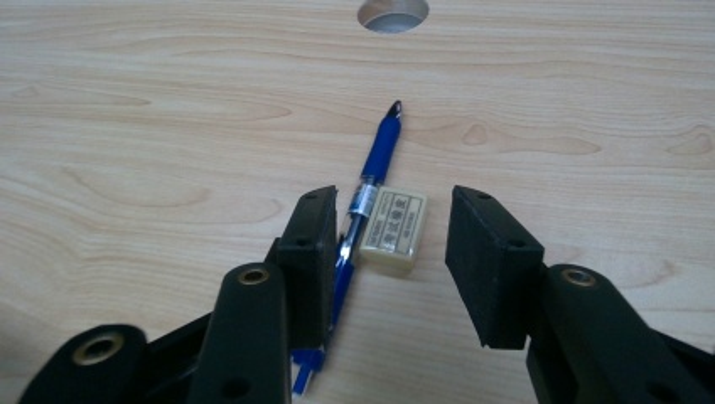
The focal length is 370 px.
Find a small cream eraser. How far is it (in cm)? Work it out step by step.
Pixel: (393, 231)
Endpoints: (384, 265), (403, 190)
Apparent span = sqrt((403 - 384)^2 + (265 - 190)^2) = 77 px
True span: about 3.4 cm
Depth = focal length * true span / apparent span = 370 * 3.4 / 77 = 16.3 cm
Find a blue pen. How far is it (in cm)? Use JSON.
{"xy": [309, 357], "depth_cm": 13.5}
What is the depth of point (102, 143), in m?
0.221
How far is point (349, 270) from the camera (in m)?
0.152
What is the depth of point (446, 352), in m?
0.138
